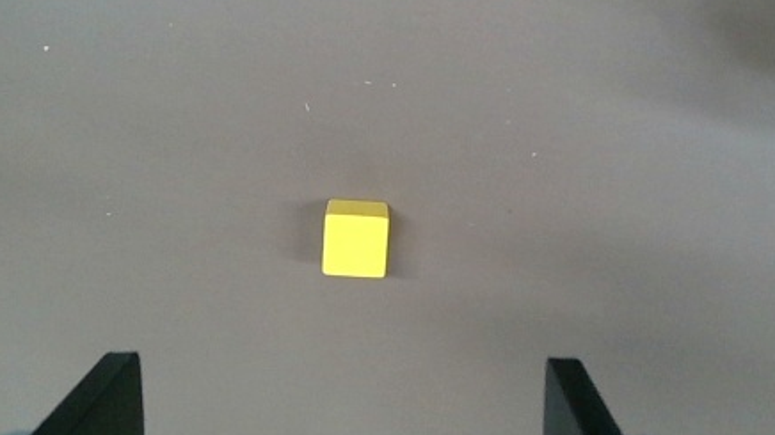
Along the tool's pointing axis, how far past the tip is the yellow block? Use a full sentence. The fingertips would draw level with the yellow block after a forward move of 37.2 cm.
